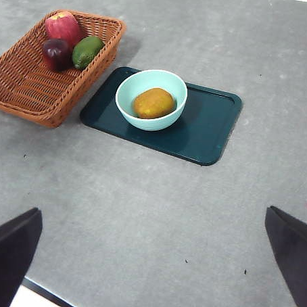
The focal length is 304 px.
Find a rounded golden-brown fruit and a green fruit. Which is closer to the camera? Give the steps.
Rounded golden-brown fruit: at (154, 102), depth ≈ 50.8 cm
Green fruit: at (87, 51), depth ≈ 59.0 cm
Comparison: 50.8 < 59.0
Closer: rounded golden-brown fruit
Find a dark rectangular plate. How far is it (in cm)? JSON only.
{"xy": [209, 128], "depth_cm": 52.4}
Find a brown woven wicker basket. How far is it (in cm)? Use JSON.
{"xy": [19, 91], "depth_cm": 61.1}
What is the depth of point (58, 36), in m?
0.628
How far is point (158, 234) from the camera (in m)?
0.423
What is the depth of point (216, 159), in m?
0.483
